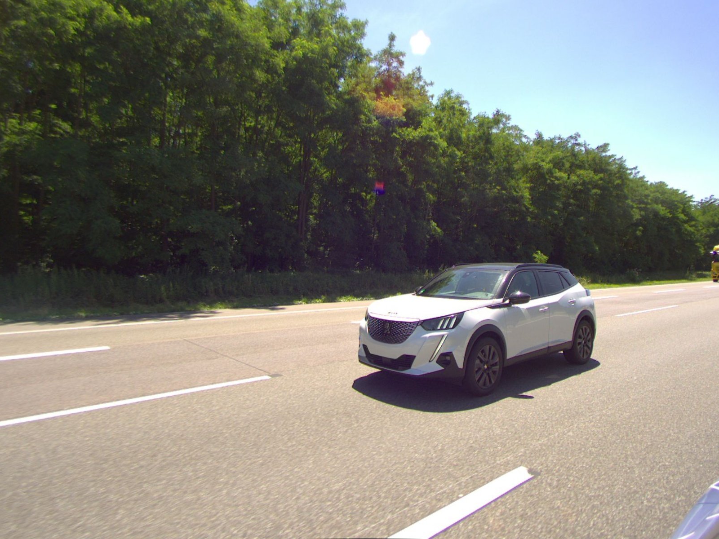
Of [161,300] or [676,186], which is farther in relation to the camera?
[676,186]

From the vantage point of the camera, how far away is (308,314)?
13670 mm

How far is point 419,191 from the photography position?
100 ft

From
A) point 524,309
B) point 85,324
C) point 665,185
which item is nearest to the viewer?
point 524,309

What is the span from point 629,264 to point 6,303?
5785cm

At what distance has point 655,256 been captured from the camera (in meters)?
56.5

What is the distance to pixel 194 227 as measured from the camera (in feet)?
59.5

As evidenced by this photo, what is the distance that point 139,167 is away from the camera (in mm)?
18137

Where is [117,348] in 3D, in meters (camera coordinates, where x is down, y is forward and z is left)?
(1.38, 8.16, 4.38)

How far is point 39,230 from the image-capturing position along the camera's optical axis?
799 inches

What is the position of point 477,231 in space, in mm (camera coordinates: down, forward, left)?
(-2958, 35330, -9364)

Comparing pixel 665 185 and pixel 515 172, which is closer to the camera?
pixel 515 172

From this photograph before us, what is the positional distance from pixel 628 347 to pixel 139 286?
51.4 feet

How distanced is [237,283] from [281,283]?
2.29m

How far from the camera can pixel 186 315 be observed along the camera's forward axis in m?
13.6

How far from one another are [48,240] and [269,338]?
13173 millimetres

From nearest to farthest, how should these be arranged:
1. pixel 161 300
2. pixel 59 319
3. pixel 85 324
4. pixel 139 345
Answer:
1. pixel 139 345
2. pixel 85 324
3. pixel 59 319
4. pixel 161 300

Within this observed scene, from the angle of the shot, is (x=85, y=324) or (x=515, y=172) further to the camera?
(x=515, y=172)

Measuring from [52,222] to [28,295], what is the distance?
292 centimetres

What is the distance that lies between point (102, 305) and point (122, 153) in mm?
5312

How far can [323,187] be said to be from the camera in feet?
81.7

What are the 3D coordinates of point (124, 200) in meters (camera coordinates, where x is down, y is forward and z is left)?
(-3.11, 21.04, 10.98)

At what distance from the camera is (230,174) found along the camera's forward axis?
21633mm
